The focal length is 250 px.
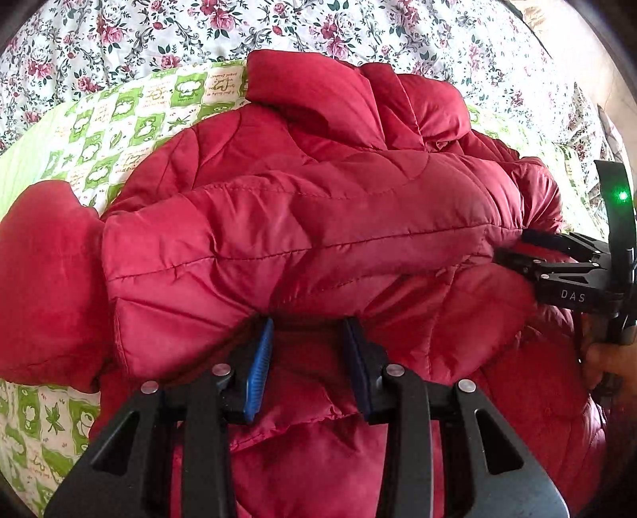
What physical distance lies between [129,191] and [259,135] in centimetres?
11.1

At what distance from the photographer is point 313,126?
18.3 cm

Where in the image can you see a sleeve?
(44, 279)

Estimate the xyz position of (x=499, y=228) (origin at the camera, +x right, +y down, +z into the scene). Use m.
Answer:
(0.120, -0.020, 0.118)

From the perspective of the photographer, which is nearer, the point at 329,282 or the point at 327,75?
the point at 329,282

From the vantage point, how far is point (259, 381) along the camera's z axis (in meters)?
0.08

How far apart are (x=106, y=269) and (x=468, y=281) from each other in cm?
18.1

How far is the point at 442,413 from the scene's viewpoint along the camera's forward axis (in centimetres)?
6.1

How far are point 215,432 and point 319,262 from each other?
0.08 m

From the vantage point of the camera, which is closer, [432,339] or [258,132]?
[432,339]

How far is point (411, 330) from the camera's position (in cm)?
10.6

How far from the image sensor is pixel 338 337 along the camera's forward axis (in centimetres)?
11.2

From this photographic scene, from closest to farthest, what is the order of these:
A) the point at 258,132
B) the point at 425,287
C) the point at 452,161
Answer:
the point at 425,287, the point at 452,161, the point at 258,132

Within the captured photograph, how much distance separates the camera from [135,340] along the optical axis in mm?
81

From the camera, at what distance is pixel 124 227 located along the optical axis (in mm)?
85

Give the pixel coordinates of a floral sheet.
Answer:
[357, 32]

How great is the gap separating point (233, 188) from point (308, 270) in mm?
49

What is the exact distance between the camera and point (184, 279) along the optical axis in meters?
0.09

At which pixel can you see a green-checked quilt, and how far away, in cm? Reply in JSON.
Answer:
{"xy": [130, 126], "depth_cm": 19.1}

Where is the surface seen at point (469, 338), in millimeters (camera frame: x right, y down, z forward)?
(85, 40, 102)
